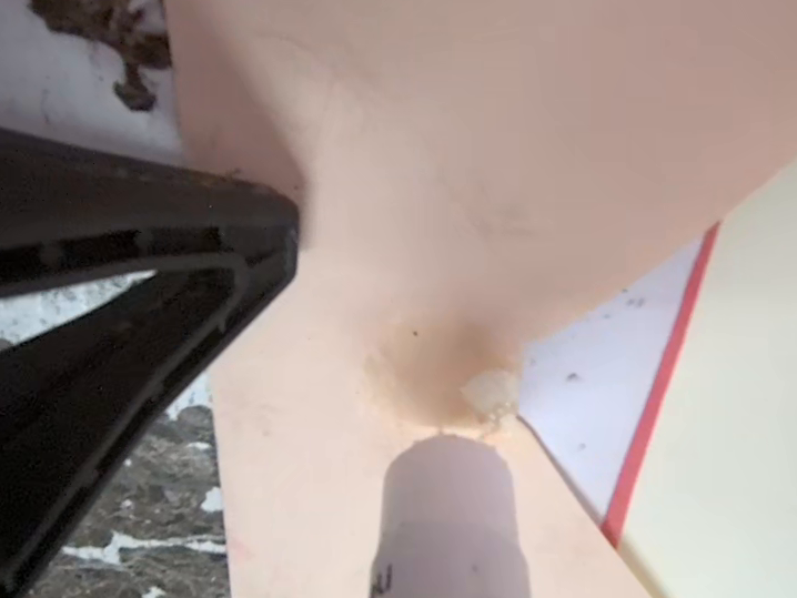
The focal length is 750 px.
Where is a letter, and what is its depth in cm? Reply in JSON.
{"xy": [605, 362], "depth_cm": 14.2}
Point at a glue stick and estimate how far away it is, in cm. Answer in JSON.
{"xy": [444, 593], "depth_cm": 9.7}
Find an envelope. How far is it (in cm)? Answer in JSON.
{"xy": [480, 73], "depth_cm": 11.4}
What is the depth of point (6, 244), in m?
0.077
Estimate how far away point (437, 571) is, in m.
0.100
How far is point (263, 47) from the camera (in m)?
0.114
